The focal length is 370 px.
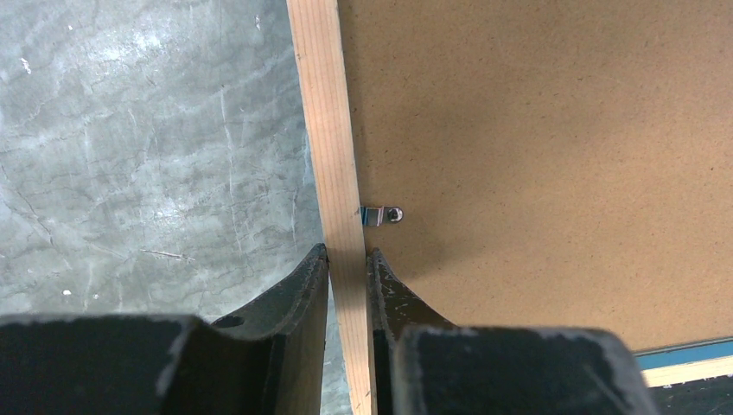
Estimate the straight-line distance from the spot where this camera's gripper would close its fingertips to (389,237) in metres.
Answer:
0.018

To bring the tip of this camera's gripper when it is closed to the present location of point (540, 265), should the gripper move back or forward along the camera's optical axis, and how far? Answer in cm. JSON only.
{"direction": "forward", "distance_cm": 2.0}

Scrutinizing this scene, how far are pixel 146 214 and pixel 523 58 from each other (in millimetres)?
154

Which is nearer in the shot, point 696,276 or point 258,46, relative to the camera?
point 258,46

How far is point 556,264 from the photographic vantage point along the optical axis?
0.559ft

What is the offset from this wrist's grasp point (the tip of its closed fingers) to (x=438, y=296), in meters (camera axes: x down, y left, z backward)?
(0.022, -0.039, -0.020)

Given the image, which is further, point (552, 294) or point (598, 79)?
point (552, 294)

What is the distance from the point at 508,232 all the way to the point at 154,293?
155mm

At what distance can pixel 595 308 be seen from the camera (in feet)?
0.608

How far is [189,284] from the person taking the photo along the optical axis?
16.0cm

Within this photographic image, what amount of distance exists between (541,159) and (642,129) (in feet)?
0.145

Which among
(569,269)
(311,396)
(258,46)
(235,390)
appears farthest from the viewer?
(569,269)

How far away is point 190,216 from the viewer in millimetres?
147

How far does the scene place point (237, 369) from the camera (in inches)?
1.81

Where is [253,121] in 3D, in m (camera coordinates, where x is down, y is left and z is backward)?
(-0.032, 0.041, -0.136)

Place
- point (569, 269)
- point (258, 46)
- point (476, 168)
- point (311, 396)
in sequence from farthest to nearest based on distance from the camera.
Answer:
point (569, 269) → point (476, 168) → point (258, 46) → point (311, 396)

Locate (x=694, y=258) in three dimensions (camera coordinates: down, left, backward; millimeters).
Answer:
(24, -161, -180)

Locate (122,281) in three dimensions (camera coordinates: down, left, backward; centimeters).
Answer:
(3.0, 10.2, -15.5)

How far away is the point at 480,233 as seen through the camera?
0.159m

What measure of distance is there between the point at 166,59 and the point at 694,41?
192 mm

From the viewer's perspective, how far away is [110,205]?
0.142 meters

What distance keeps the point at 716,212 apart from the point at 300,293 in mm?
194

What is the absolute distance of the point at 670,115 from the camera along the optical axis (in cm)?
15.0

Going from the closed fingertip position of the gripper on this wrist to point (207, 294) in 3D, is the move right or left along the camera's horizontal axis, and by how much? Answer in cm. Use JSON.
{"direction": "left", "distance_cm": 6.3}

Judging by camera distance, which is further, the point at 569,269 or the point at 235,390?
the point at 569,269

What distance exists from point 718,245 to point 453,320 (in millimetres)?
133

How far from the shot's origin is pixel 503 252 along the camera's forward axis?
6.46 inches
